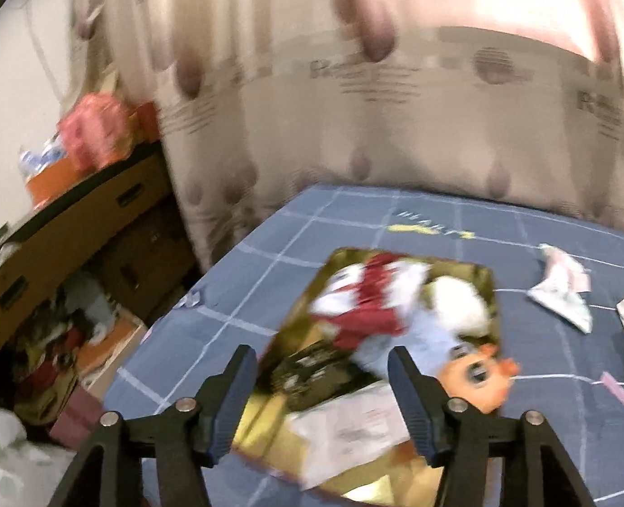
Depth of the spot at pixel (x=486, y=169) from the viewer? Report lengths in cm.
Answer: 43.6 centimetres
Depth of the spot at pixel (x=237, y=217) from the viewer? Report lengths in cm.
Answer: 78.0 centimetres
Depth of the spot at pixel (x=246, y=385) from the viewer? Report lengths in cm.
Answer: 9.3 centimetres
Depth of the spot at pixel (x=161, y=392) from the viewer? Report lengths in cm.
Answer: 21.9 centimetres
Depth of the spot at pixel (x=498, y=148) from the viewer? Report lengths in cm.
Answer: 40.6 centimetres
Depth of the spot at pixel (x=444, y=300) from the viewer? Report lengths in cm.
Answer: 22.1 centimetres
